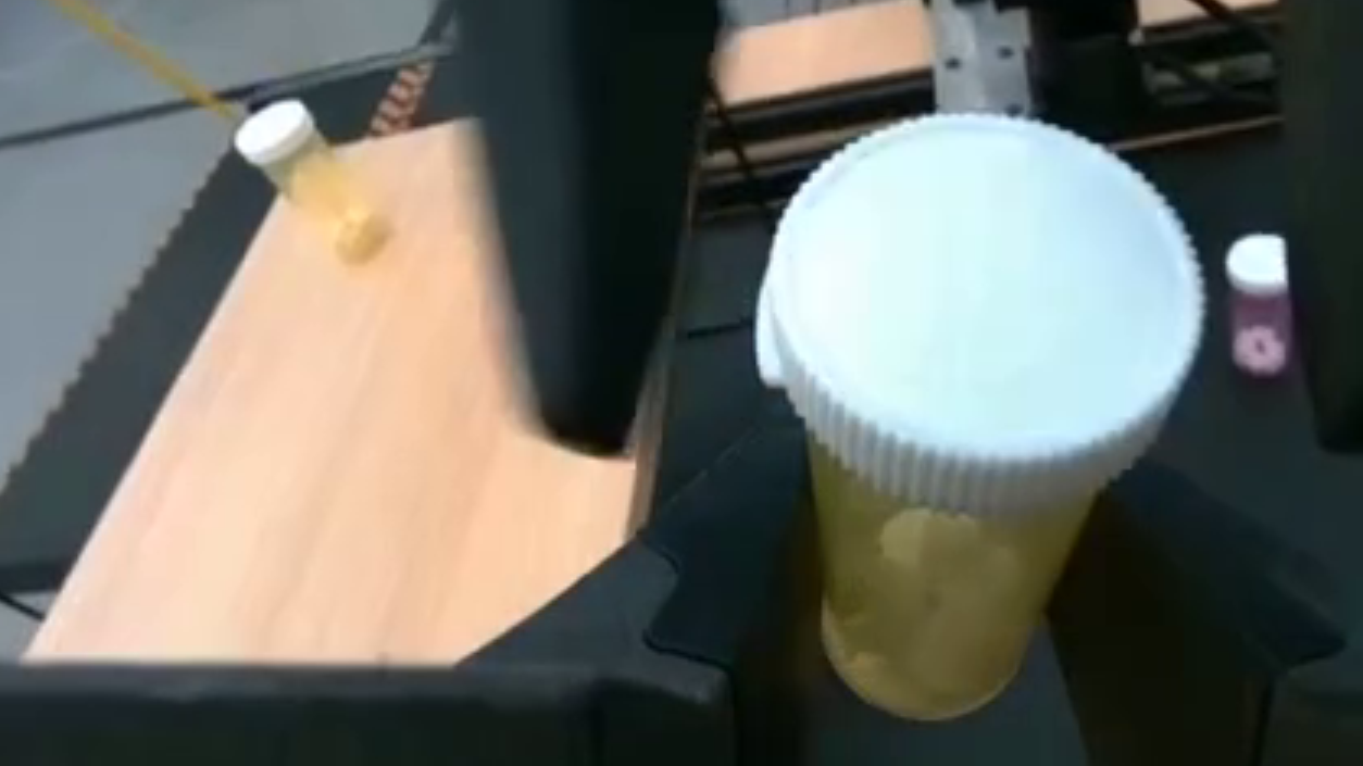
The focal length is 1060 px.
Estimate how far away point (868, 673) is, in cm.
9.5
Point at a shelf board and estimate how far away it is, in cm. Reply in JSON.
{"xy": [334, 454], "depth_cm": 34.1}
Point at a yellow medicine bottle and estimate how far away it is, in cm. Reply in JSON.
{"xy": [979, 392], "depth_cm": 5.9}
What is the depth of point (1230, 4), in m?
0.60
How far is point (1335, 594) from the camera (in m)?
0.07
